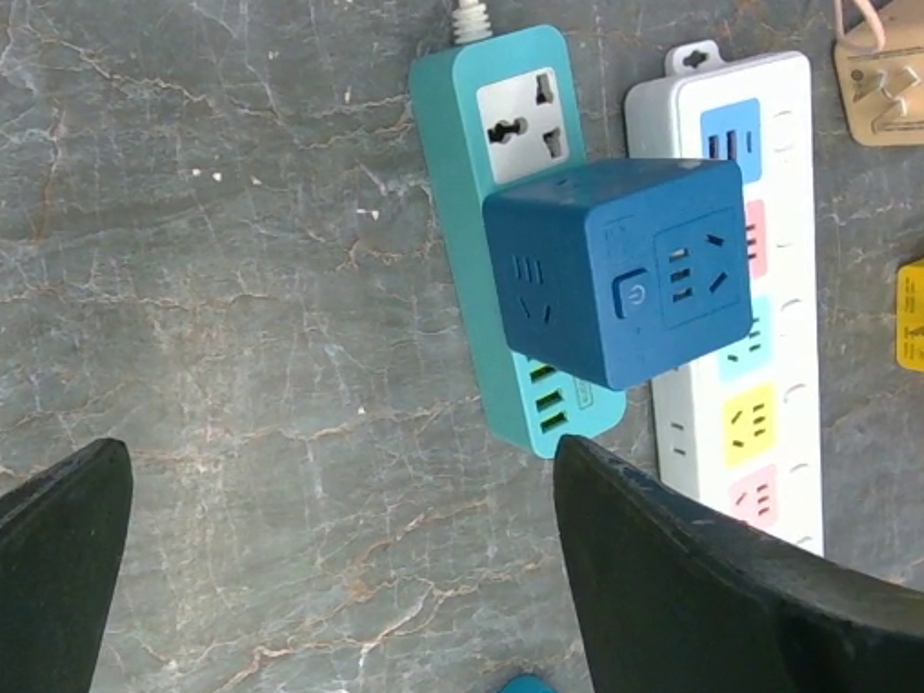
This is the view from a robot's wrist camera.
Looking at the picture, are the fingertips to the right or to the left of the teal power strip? left
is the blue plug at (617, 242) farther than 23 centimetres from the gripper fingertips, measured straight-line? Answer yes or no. no
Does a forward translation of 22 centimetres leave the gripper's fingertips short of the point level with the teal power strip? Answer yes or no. no
